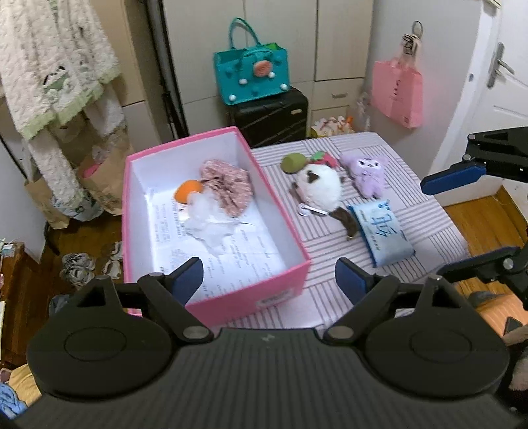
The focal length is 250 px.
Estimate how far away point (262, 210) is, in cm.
38.9
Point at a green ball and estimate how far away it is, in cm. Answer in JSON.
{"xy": [292, 163], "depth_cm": 45.7}
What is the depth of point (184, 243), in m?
0.38
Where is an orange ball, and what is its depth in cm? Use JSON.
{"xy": [188, 190], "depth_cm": 38.2}
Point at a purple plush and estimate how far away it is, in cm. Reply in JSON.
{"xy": [366, 172], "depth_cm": 43.8}
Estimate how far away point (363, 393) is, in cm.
3.3
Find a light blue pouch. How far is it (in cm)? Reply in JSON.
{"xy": [383, 233], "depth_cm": 36.6}
